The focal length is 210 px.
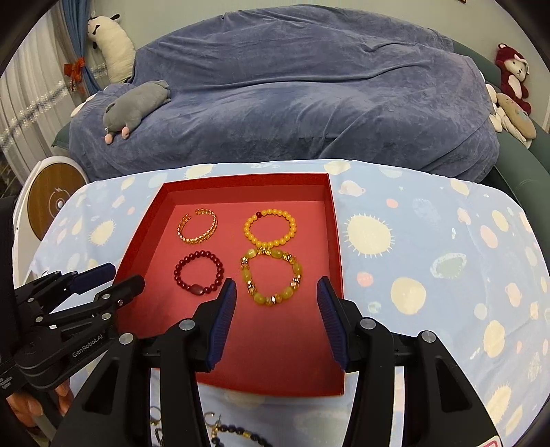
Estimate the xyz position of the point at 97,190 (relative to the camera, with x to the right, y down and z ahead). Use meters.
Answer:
(-0.475, -0.108, 0.410)

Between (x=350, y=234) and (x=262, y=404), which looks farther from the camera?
(x=350, y=234)

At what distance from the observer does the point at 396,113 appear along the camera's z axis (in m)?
0.612

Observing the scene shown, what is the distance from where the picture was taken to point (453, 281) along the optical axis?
194 millimetres

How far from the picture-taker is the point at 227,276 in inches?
9.29

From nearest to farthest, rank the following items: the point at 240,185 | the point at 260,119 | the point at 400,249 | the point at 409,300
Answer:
the point at 409,300, the point at 400,249, the point at 240,185, the point at 260,119

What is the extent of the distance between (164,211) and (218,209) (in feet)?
0.282

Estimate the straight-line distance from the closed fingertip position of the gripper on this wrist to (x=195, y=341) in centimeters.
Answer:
6.7

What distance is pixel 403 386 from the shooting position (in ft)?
0.451

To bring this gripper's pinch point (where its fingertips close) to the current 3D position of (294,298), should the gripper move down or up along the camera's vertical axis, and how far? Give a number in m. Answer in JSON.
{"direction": "down", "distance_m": 0.033}

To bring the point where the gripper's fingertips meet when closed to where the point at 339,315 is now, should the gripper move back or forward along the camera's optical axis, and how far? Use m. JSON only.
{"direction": "back", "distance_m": 0.045}

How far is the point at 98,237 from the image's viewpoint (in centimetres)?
30.1

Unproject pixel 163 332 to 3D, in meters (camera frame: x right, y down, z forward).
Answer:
(-0.127, 0.113, 0.196)

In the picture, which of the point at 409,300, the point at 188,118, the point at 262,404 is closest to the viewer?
the point at 262,404

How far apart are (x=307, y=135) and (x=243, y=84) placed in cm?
53.5

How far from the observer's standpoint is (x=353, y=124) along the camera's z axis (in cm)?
64.1

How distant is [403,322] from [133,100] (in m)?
1.234

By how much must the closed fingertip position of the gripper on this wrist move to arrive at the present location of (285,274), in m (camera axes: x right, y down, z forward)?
(0.009, 0.011, 0.102)

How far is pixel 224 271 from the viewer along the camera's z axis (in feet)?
0.789

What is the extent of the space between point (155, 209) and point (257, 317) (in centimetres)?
20.4

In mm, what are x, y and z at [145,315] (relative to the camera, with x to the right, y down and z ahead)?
(-159, 102, 209)

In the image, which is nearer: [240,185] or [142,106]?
[240,185]

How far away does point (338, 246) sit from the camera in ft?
0.624

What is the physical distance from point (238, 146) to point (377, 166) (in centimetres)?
54.7

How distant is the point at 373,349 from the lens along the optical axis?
2.42 inches

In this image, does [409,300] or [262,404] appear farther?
[409,300]

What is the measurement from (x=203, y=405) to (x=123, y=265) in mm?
179
